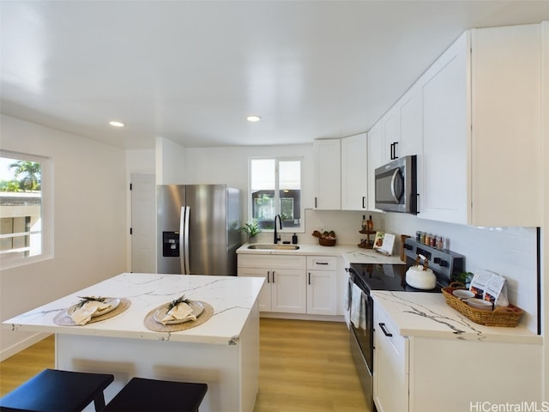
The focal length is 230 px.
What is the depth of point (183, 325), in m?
1.21
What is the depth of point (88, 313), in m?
1.28
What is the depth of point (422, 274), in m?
1.69
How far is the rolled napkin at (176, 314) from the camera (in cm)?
124.1
